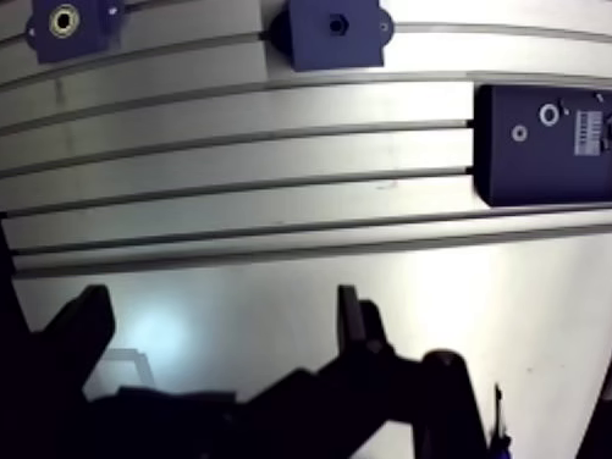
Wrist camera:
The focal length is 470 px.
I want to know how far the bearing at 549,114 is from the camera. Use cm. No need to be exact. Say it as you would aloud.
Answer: Forty-four centimetres.
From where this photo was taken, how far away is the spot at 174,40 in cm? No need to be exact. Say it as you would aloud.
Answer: Forty-two centimetres.
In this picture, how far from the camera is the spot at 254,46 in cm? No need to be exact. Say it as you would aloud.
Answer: Forty-three centimetres.
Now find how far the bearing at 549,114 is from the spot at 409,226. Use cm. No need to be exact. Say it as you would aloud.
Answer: Twenty centimetres.
